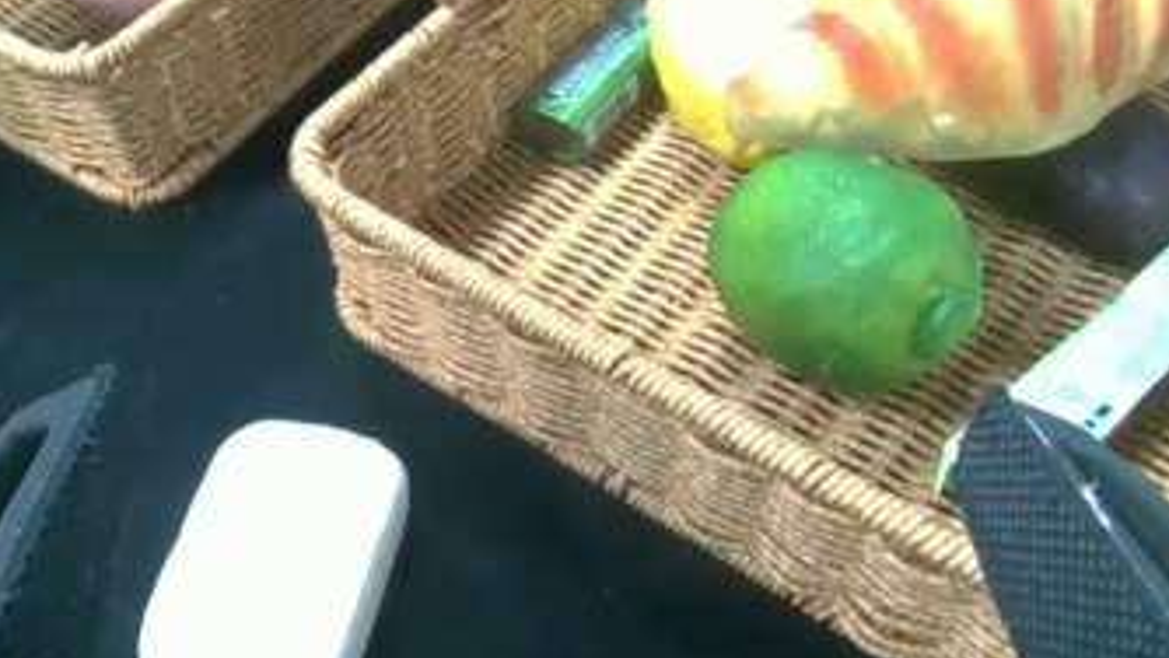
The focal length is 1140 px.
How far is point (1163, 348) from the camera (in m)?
0.313
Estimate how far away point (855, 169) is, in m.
0.306
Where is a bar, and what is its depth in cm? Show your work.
Location: (281, 565)
Opposite edges: (180, 534), (379, 601)
Size in pixels = √((379 - 180)² + (601 - 534)²) = 210 px
True size ≈ 6.2 cm
Depth = focal length × true size / size in pixels = 1140 × 6.2 / 210 = 33.7 cm
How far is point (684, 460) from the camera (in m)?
0.303
